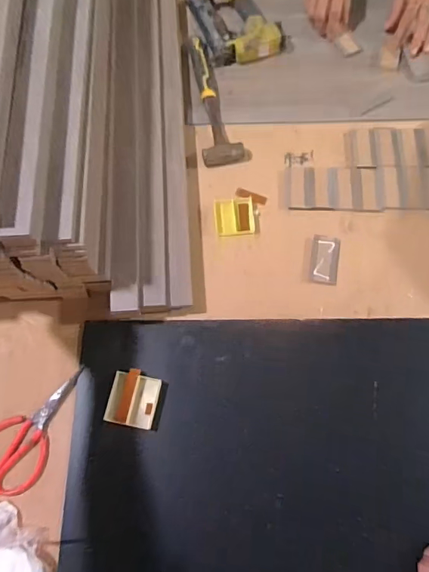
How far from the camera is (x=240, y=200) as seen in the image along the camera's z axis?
28.59 inches

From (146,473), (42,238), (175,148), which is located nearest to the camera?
(42,238)

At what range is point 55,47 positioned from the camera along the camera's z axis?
1.961 ft

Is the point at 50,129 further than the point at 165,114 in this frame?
No

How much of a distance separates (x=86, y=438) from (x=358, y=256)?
49.7cm

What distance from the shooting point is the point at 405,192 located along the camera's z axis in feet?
2.37

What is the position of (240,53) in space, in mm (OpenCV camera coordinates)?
(48, -431, 791)

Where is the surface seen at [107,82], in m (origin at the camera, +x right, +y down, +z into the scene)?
(-0.177, -0.337, 0.708)

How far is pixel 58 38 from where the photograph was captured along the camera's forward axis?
0.60m

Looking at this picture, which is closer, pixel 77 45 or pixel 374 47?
pixel 77 45

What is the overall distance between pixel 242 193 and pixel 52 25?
365 millimetres

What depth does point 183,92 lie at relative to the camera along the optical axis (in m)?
0.78

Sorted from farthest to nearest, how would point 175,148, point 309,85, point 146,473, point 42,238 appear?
point 309,85 → point 175,148 → point 146,473 → point 42,238

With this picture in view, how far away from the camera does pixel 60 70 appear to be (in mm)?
606

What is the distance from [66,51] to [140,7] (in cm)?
25.8

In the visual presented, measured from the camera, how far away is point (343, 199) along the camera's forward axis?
0.72 meters

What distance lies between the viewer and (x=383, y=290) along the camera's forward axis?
670mm

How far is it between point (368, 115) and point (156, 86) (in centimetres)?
38.1

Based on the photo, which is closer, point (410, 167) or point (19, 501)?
point (19, 501)

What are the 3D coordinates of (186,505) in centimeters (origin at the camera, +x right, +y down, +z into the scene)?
(-3.8, 30.6, 59.8)

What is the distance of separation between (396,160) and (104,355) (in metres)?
0.58

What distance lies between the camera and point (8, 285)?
672 mm

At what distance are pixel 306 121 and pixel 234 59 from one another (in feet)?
0.60
